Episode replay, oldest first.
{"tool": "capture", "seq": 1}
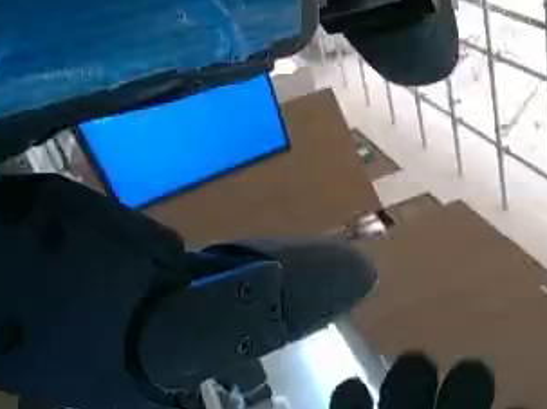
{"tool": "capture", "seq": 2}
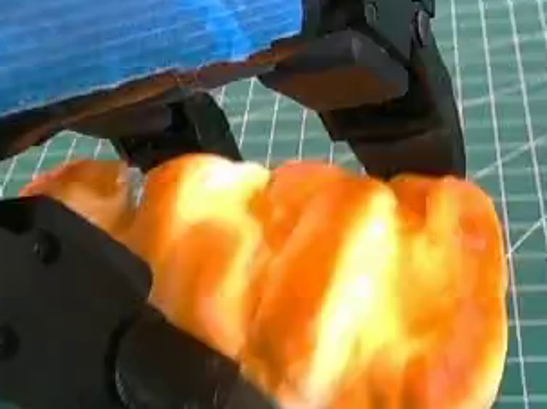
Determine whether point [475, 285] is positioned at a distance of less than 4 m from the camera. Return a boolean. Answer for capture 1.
True

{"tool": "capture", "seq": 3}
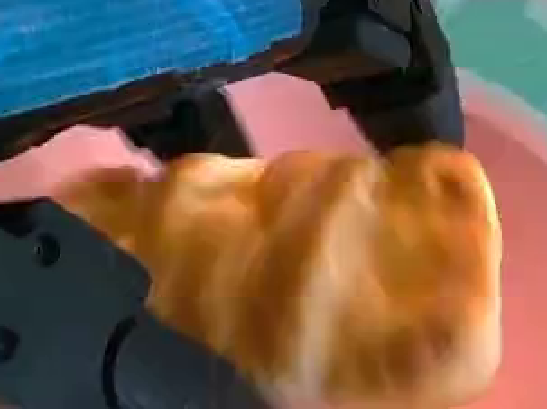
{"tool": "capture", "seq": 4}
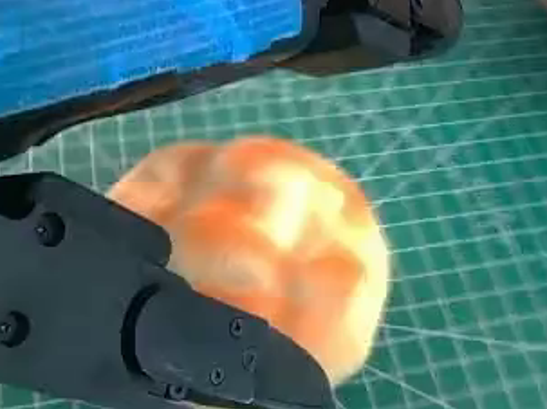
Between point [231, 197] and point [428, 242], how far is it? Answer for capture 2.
~0.04 m.

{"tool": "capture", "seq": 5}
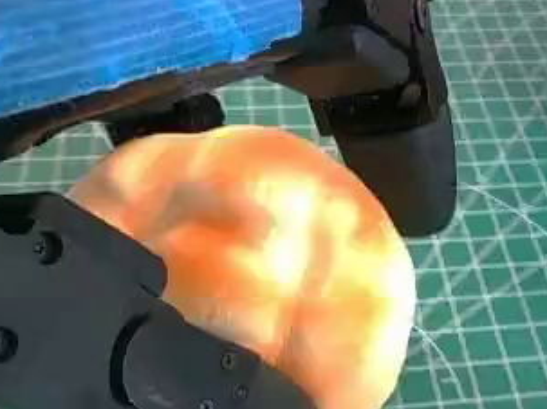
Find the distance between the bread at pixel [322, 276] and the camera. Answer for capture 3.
~0.12 m.

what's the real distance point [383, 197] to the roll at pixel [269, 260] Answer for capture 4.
~0.09 m.

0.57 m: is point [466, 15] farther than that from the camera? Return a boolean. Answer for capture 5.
False

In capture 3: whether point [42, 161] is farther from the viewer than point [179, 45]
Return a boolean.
True

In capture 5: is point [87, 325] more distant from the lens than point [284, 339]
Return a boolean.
False

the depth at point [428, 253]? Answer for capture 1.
~3.50 m.

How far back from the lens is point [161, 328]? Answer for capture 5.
~0.09 m.

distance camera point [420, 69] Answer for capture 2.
~0.13 m.

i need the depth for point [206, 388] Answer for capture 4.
~0.10 m.

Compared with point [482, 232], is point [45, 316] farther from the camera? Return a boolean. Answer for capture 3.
False

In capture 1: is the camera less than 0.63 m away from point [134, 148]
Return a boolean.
False

